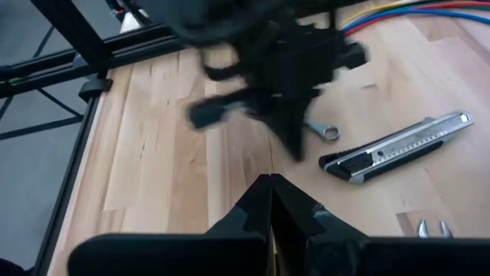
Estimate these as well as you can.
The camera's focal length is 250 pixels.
Measured end to end, the utility knife is approximately 145 millimetres.
To grasp the utility knife, the gripper must open about 31 millimetres.
